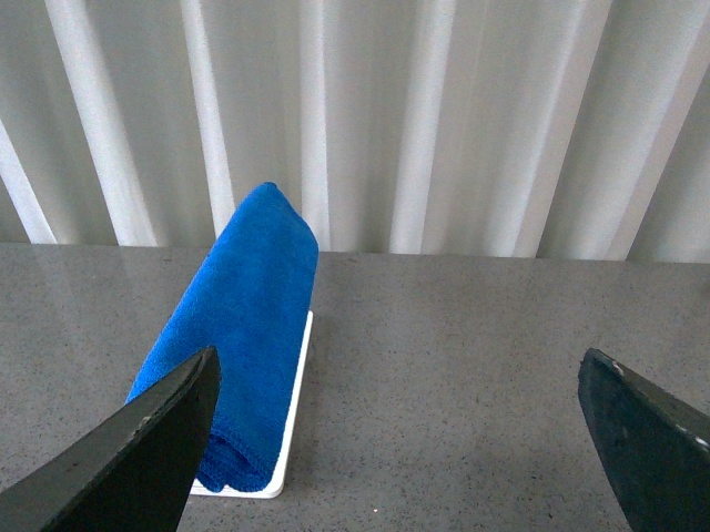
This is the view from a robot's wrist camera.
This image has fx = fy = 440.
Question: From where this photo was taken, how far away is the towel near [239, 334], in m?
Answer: I'd say 0.31 metres.

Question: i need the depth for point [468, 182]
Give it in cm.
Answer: 69 centimetres.

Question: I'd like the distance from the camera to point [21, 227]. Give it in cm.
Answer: Its depth is about 72 centimetres.

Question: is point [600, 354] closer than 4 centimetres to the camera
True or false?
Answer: false

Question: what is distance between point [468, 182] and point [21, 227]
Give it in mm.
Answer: I'd say 729 millimetres.

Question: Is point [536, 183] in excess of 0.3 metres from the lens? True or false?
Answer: true

